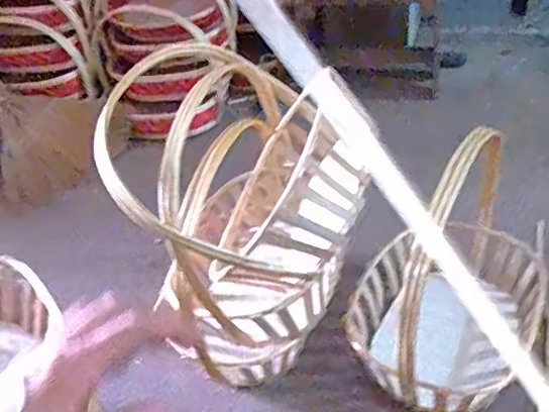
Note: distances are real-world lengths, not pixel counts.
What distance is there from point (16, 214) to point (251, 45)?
0.89 metres

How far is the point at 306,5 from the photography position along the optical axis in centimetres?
181.6

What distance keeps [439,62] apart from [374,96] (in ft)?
0.76

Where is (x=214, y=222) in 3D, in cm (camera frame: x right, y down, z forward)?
(-11.9, 3.3, 116.1)

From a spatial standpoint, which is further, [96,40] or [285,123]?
[96,40]

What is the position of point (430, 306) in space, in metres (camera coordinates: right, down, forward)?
(0.265, 0.171, 1.000)

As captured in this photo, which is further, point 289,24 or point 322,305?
point 289,24

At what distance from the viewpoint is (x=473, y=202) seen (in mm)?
1160

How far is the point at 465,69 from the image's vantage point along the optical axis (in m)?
1.91

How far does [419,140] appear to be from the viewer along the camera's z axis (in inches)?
76.78

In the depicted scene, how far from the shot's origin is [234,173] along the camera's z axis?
1167 millimetres

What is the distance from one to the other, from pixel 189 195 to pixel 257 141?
13.88 inches

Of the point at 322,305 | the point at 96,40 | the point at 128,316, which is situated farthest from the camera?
the point at 96,40

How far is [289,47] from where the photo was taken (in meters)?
1.86

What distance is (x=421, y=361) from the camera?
100.1 cm

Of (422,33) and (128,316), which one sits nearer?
(128,316)

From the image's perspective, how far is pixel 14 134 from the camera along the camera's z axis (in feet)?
5.58

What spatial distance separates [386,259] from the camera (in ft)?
3.55

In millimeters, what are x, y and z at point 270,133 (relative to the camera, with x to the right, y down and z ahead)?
(-7, -137, 1115)

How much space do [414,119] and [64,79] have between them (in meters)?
1.11

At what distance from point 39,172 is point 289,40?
0.87 metres

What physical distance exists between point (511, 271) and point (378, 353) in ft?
1.00

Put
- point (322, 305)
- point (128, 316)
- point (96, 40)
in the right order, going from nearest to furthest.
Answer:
point (128, 316) → point (322, 305) → point (96, 40)
